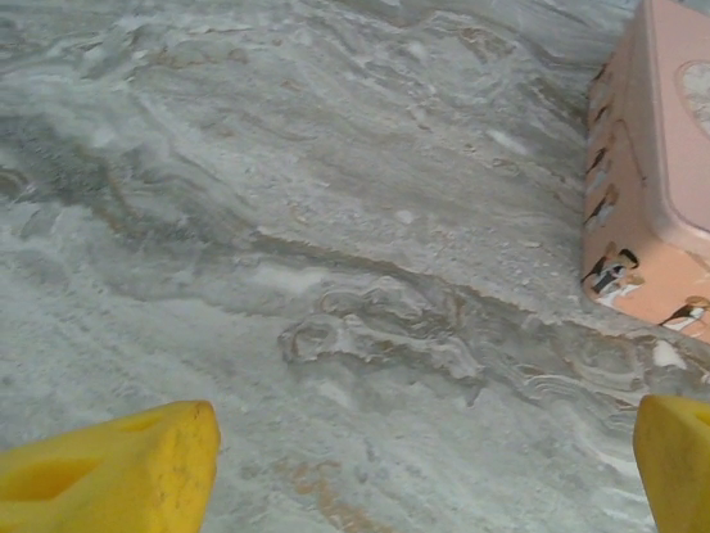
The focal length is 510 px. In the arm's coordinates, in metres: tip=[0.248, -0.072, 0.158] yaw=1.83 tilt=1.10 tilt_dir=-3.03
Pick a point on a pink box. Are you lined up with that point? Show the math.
Pink box: at (702, 198)
Going straight down, the gripper lands at: (324, 524)
Error right in the picture ≈ 0.165 m
Error up in the picture ≈ 0.142 m
Picture right, in the arm's axes = (cos(yaw), sin(yaw)) = (cos(1.83), sin(1.83)) = (-0.256, 0.967)
Picture up, in the arm's axes = (-sin(yaw), cos(yaw)) = (-0.967, -0.256)
Move = error right × picture right + error up × picture up = 0.165 × (-0.256, 0.967) + 0.142 × (-0.967, -0.256) = (-0.180, 0.123) m
Target = tip + move = (0.248, -0.072) + (-0.180, 0.123) = (0.068, 0.051) m
Length of the move = √((-0.180)² + 0.123²) = 0.218 m
Lined up (within 0.02 m)? 0.218 ≥ 0.02, so no
